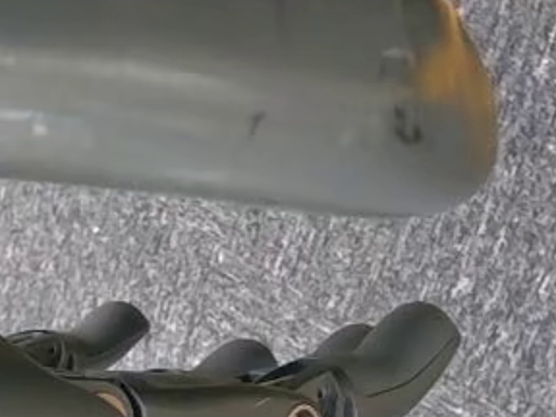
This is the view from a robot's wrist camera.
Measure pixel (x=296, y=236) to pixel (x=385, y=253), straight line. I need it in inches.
Around 3.6 in
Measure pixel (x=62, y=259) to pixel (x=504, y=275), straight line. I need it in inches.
Around 20.9 in
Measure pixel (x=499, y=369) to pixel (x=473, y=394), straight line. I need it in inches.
Around 1.3 in
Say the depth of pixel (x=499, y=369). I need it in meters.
Around 0.676 m
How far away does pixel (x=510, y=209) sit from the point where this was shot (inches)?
Around 25.9 in
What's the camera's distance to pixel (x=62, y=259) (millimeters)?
Around 972 mm
